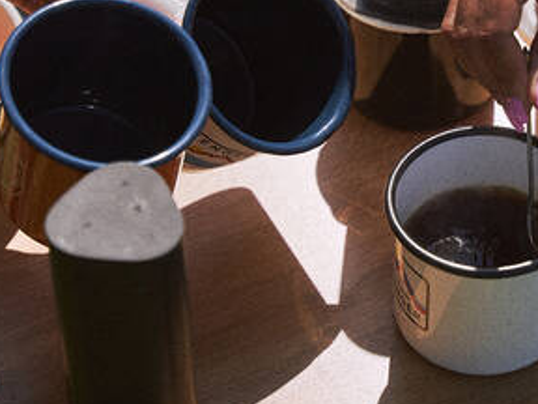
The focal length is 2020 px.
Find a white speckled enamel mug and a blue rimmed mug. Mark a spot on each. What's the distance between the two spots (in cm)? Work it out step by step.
White speckled enamel mug: pixel (473, 292), depth: about 87.9 cm
Blue rimmed mug: pixel (92, 100), depth: about 92.7 cm
Difference in the image plane: about 19.2 cm
Depth difference = 92.7 - 87.9 = 4.8 cm
Straight-line distance = sqrt(difference in the image plane^2 + depth difference^2) = sqrt(19.2^2 + 4.8^2) = 19.8 cm
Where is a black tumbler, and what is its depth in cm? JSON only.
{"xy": [124, 328], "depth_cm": 80.6}
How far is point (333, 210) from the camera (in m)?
1.006
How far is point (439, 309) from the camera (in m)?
0.896
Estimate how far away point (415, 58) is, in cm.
100.0
